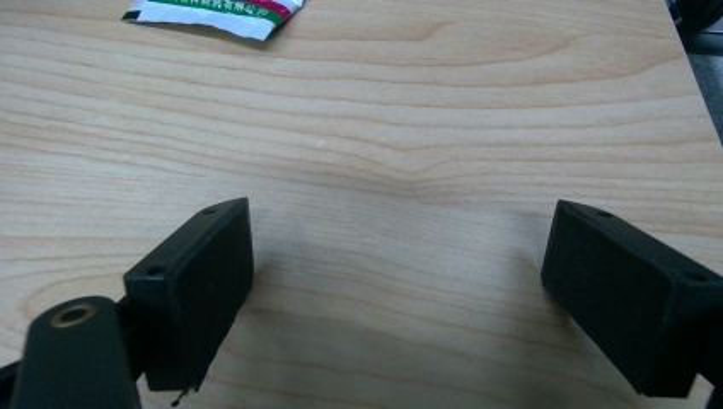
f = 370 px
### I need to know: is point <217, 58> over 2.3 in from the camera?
Yes.

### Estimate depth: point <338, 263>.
Around 10.6 cm.

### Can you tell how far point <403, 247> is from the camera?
Around 10.8 cm.

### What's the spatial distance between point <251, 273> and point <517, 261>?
Around 7.5 cm.

